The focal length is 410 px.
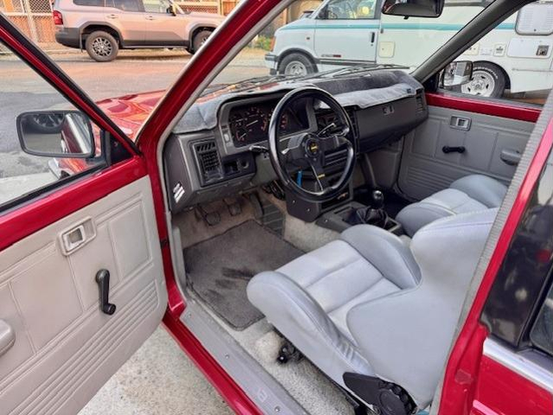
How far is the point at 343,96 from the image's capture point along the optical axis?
96.7 inches

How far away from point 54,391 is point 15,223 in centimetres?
51

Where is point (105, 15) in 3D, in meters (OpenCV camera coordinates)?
(-3.64, -4.10, 8.73)

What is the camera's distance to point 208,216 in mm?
2684

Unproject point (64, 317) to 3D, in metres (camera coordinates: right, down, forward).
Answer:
(-0.59, 0.31, 1.13)

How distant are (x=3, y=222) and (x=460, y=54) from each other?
264 centimetres

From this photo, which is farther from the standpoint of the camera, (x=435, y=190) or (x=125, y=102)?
(x=435, y=190)

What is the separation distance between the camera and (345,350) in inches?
50.5

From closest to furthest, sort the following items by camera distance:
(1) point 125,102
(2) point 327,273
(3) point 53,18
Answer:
(2) point 327,273 < (1) point 125,102 < (3) point 53,18

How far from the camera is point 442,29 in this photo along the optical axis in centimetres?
464

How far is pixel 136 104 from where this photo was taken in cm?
202

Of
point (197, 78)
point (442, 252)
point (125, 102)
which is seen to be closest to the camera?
point (442, 252)

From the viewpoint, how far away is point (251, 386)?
147 cm

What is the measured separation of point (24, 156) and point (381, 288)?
1317 millimetres

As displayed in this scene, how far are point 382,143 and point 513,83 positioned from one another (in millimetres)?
2429

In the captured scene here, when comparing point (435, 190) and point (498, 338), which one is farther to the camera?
point (435, 190)

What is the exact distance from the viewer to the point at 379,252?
1.65 meters

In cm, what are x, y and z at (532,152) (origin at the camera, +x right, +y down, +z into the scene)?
(38, -8, 61)

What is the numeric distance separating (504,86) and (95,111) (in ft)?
13.4

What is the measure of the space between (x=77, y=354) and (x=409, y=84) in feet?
8.28

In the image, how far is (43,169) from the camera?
4.04 feet

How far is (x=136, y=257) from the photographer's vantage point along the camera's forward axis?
1.44 metres

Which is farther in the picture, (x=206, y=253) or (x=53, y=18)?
(x=53, y=18)
